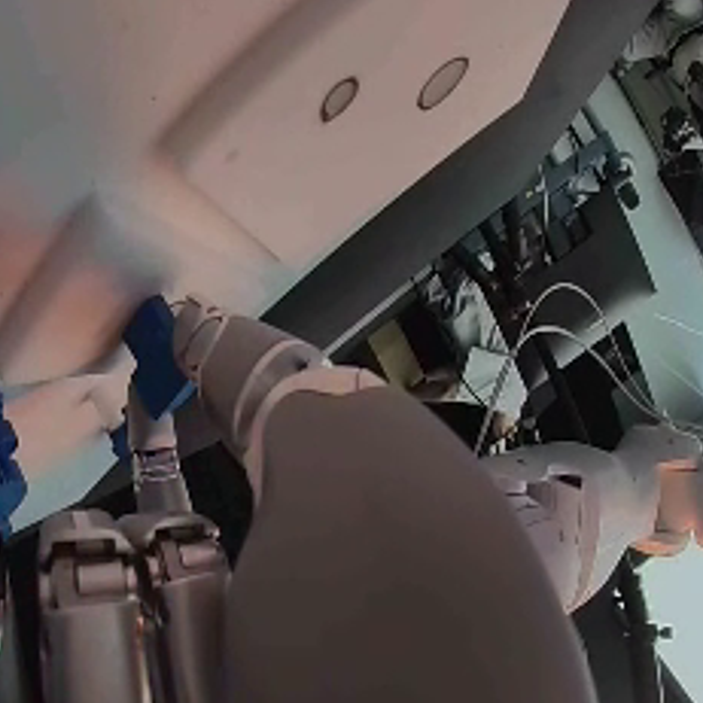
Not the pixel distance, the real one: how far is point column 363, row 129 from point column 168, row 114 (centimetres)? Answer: roughly 6.8 centimetres
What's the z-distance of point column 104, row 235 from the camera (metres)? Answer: I'd estimate 0.081 metres.
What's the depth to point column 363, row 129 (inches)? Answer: Around 5.1 inches.
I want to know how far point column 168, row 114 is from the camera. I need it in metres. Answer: Close to 0.078 metres.
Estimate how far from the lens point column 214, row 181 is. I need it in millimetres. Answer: Maybe 97 millimetres.
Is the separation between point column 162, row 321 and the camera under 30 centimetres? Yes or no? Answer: yes
